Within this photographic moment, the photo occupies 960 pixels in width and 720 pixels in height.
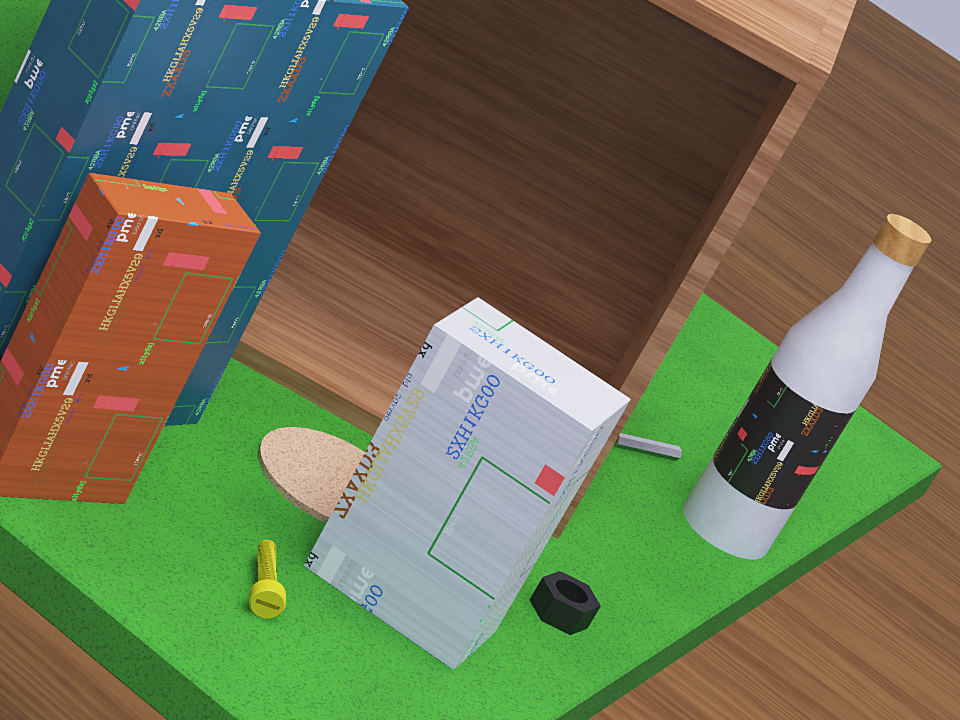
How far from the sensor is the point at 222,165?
1.533 m

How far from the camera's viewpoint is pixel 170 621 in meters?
1.486

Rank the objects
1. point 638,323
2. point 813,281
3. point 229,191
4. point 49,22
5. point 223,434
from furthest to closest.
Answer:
1. point 813,281
2. point 638,323
3. point 223,434
4. point 229,191
5. point 49,22

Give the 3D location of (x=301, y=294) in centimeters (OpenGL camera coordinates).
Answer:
(-11.0, 4.0, -183.4)

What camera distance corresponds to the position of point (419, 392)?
153.6 cm

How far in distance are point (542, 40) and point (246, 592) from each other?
47.9 centimetres

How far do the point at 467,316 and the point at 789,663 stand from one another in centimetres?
215.8

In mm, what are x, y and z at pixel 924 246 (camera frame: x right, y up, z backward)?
(264, 67, -1762)

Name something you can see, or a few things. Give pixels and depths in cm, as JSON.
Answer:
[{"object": "bolt", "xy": [267, 585], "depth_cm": 152.1}, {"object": "bottle", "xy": [802, 402], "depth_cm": 179.0}]

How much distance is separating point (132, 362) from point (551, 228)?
0.471 m

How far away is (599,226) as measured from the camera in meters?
1.896

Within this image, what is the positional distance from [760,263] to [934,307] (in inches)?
14.65

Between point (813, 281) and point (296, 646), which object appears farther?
point (813, 281)

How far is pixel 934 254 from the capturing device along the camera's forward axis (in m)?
5.140

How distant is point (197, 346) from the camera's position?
59.56 inches

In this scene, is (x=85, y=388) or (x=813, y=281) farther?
(x=813, y=281)

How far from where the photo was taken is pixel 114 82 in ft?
4.719

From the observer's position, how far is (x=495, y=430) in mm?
1525
